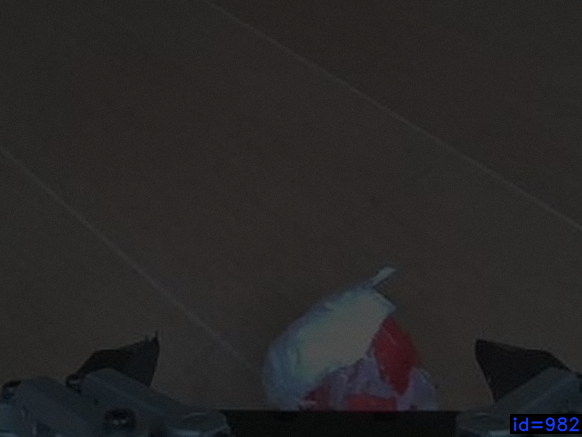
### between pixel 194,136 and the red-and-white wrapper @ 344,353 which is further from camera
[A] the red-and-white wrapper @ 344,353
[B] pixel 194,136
[B] pixel 194,136

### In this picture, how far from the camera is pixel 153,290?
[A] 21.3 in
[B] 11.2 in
[B] 11.2 in

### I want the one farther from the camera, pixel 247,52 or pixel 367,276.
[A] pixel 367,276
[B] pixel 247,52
[B] pixel 247,52

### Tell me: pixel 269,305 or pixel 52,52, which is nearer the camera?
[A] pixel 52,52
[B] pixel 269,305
[B] pixel 269,305

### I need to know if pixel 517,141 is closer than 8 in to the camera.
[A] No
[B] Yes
[A] No

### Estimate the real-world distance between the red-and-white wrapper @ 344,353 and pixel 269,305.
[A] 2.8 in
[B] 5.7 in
[A] 2.8 in

